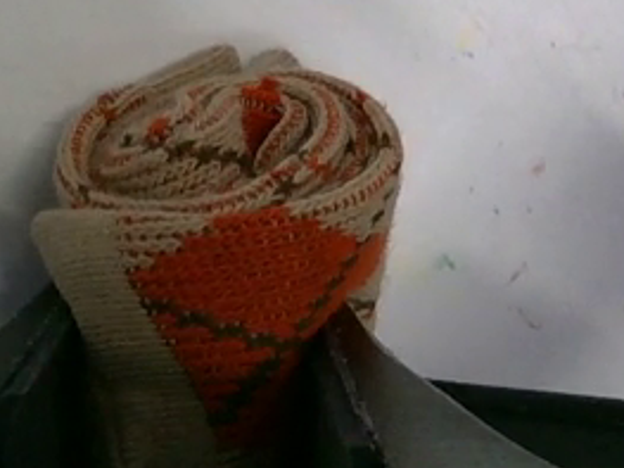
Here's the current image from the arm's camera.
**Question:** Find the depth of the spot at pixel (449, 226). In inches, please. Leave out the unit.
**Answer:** 8.6

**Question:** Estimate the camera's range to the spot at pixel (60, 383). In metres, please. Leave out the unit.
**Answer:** 0.108

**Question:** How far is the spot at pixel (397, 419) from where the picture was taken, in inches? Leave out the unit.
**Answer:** 3.5

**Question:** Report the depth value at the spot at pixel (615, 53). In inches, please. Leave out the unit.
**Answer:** 9.8

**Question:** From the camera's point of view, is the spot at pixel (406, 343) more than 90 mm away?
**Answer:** Yes

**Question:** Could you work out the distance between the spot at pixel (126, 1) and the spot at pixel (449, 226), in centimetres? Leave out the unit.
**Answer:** 10.1

